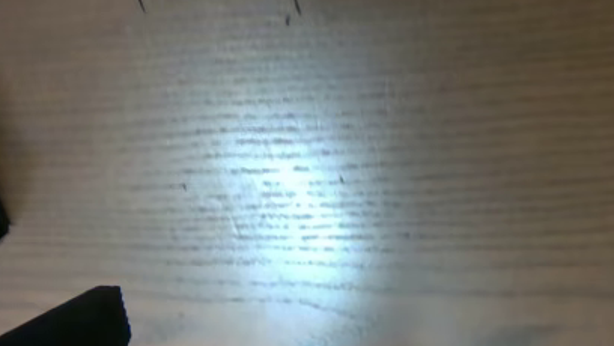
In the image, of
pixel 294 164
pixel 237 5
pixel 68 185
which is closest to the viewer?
pixel 237 5

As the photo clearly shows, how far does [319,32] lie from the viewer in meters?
0.158

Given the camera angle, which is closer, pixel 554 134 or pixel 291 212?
pixel 554 134

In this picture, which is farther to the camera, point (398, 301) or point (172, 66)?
point (398, 301)

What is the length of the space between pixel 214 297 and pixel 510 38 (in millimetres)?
159

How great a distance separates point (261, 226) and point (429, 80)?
3.44 inches

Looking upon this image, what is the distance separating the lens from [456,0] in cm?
14.6

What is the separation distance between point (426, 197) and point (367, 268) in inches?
1.59

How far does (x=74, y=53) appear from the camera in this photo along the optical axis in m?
0.175

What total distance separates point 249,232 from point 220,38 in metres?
0.078

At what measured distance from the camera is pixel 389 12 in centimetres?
15.1

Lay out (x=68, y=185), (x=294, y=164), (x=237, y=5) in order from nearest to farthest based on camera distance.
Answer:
(x=237, y=5), (x=294, y=164), (x=68, y=185)

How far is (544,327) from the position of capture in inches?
7.85

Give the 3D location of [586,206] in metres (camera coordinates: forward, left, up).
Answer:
(0.171, -0.103, -0.013)

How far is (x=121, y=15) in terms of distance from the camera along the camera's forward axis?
16.6 centimetres

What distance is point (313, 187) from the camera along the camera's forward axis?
0.609 feet

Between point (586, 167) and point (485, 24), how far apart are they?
2.53 inches

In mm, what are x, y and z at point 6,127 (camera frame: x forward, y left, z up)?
(194, 112, 18)

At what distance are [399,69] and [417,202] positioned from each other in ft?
0.169

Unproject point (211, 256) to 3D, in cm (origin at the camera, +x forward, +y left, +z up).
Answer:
(20.9, 3.9, -3.4)

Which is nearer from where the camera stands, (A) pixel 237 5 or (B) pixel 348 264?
(A) pixel 237 5

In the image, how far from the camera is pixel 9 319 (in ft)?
0.803

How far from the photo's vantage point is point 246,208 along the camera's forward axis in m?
0.195
